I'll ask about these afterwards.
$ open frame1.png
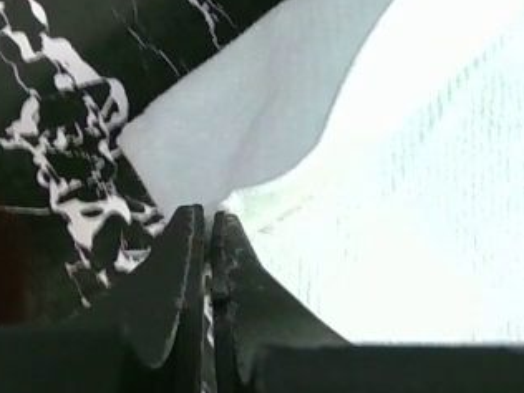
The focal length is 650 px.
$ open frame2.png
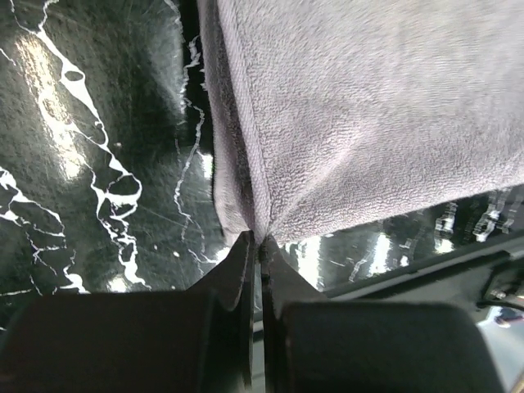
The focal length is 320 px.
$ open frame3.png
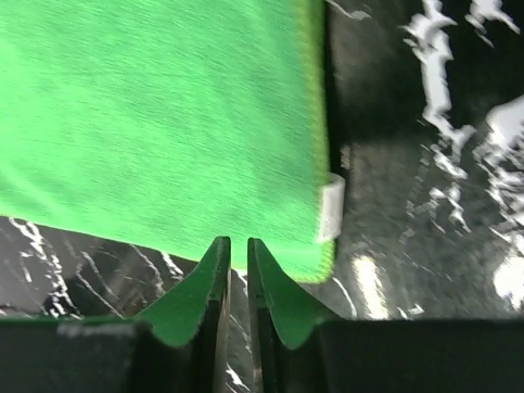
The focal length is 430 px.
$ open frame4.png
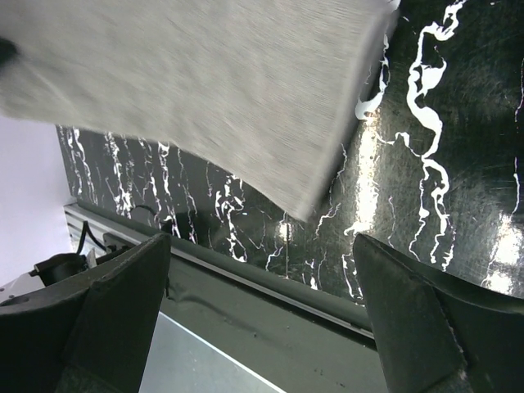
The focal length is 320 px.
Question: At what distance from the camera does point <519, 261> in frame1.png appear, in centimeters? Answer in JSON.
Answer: {"estimate_cm": 31.2}

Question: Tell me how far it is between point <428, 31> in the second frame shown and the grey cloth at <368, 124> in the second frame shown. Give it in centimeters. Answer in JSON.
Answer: {"estimate_cm": 6.7}

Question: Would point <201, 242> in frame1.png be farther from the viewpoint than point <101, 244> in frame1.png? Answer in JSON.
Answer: {"estimate": false}

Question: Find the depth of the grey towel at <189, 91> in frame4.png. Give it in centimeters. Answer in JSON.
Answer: {"estimate_cm": 32.4}

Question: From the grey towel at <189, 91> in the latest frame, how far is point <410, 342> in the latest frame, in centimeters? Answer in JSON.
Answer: {"estimate_cm": 30.1}

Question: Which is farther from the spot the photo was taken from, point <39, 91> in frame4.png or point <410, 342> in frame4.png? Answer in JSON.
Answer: {"estimate": "point <39, 91> in frame4.png"}

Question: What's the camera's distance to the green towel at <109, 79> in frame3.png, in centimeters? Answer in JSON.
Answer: {"estimate_cm": 17.7}

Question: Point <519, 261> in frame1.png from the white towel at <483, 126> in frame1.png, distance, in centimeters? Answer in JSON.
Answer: {"estimate_cm": 6.5}

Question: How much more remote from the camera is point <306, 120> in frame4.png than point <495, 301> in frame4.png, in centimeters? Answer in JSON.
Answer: {"estimate_cm": 21.4}

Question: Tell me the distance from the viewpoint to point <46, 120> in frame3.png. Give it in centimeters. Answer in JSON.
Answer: {"estimate_cm": 21.0}

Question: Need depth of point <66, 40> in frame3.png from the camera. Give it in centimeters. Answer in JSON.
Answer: {"estimate_cm": 17.5}

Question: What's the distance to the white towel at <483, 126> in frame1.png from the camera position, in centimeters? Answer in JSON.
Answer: {"estimate_cm": 30.4}

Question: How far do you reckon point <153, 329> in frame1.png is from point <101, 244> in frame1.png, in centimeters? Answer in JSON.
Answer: {"estimate_cm": 21.0}

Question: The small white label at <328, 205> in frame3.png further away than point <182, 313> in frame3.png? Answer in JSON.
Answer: {"estimate": true}

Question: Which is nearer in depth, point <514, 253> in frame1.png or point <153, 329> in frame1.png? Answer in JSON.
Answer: {"estimate": "point <153, 329> in frame1.png"}

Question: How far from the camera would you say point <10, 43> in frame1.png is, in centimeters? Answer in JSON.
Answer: {"estimate_cm": 27.4}

